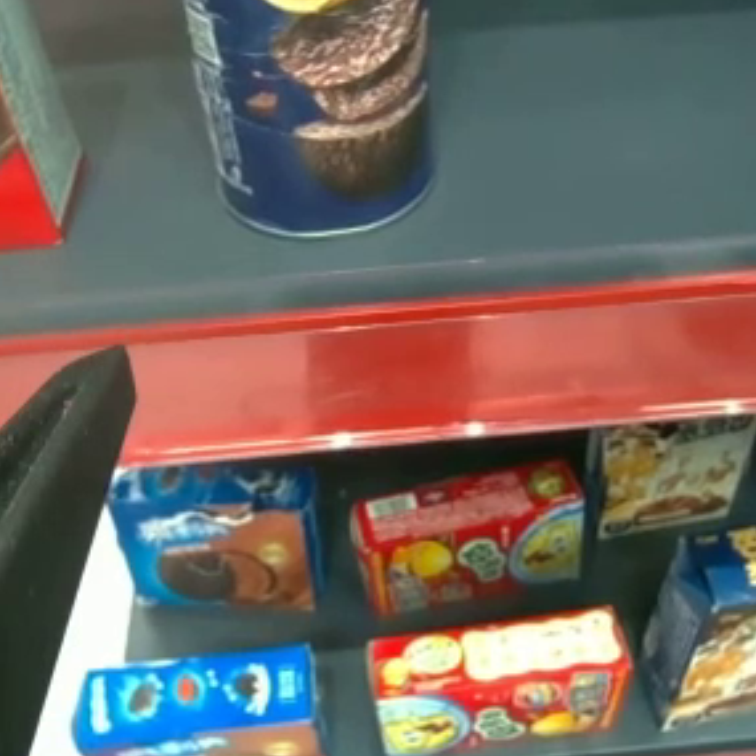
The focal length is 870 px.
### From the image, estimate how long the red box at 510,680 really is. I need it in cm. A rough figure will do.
13

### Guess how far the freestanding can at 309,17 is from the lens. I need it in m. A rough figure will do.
0.18

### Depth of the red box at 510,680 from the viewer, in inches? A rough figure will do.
17

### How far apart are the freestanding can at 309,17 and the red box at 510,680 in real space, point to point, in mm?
341

